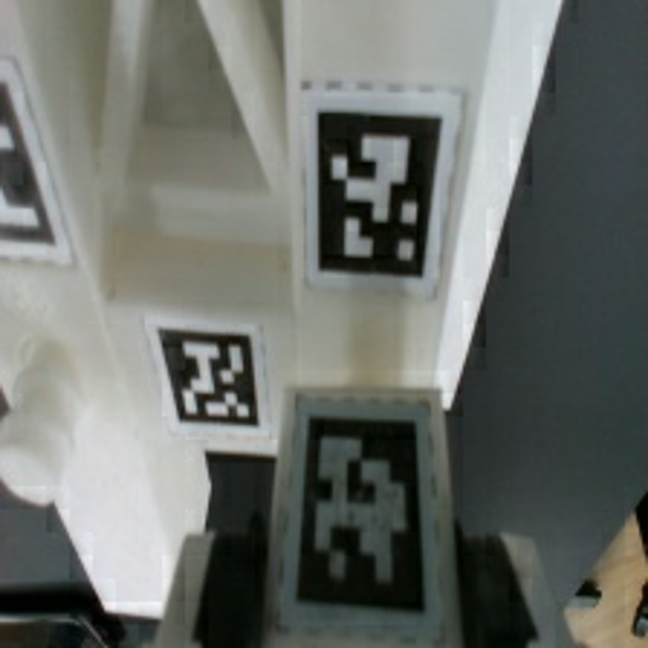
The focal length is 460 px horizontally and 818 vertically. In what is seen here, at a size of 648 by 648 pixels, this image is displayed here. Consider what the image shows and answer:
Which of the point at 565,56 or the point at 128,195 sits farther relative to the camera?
the point at 565,56

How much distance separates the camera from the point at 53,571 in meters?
0.410

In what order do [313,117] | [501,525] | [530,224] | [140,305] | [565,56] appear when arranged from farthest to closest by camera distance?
1. [501,525]
2. [530,224]
3. [565,56]
4. [140,305]
5. [313,117]

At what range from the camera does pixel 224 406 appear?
0.364 ft

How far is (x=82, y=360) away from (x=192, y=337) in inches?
1.03

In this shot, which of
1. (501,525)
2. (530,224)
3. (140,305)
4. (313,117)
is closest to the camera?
(313,117)

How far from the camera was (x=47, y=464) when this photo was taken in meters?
0.096

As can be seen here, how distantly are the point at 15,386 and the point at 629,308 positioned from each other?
256 mm

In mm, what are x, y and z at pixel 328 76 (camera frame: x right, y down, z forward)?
(0, -22, 72)

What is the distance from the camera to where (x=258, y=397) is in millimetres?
109

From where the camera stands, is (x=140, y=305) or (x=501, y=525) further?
(x=501, y=525)

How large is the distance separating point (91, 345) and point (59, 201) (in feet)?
0.075

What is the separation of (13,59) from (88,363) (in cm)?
4.3

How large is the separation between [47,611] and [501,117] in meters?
0.472

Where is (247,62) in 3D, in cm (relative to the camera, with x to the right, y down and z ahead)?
(-1.4, -2.6, 8.1)

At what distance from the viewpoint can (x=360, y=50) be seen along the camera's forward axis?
0.230 feet

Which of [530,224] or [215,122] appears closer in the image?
[215,122]

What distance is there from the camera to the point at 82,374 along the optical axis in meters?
0.106

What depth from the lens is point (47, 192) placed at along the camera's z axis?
8.4cm

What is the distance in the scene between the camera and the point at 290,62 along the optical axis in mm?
72

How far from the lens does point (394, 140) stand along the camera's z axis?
7.7 cm

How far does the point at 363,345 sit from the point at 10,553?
0.432 meters

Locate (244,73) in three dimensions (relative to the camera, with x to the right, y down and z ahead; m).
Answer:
(-0.015, -0.025, 0.082)
